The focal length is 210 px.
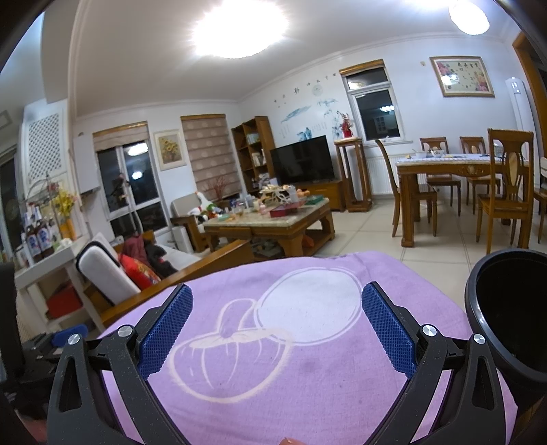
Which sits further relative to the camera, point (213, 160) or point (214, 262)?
point (213, 160)

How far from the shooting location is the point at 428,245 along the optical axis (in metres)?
1.683

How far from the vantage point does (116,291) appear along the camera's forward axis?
861mm

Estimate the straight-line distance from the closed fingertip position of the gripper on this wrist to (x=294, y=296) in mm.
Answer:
255

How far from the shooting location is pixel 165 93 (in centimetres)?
298.2

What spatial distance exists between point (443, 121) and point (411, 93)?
0.684 meters

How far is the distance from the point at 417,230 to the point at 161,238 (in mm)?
3958

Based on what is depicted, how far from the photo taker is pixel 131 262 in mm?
1111

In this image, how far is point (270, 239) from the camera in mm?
2058

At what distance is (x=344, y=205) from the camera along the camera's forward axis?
345.9 centimetres

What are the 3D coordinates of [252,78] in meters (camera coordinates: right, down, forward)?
(-0.463, -3.054, 3.528)

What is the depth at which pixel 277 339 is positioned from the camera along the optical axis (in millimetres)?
283

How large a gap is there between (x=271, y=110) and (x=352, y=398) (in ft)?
15.931

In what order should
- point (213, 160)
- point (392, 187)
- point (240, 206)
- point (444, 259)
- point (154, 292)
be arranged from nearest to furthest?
point (154, 292), point (444, 259), point (392, 187), point (240, 206), point (213, 160)

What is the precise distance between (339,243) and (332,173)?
5.343ft

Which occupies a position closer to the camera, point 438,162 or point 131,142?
point 438,162

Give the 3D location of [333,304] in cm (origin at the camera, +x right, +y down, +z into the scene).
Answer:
(9.3, 12.1, 31.7)

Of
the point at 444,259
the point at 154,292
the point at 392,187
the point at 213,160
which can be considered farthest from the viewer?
the point at 213,160

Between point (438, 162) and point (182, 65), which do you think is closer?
point (438, 162)

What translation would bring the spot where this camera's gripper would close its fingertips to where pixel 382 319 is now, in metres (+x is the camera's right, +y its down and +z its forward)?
(0.046, 0.003, -0.051)

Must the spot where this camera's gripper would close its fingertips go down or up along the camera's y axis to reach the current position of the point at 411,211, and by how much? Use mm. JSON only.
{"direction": "up", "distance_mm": 207}

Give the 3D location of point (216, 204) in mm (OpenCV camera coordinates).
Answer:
(-1130, -464, 3940)

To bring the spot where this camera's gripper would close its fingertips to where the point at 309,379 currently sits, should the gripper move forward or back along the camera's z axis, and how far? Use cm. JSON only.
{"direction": "forward", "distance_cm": 7.4}

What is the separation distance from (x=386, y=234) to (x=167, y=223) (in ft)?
11.696

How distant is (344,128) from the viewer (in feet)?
10.019

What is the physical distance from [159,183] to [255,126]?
2354 millimetres

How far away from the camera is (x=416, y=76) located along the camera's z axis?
2.154 meters
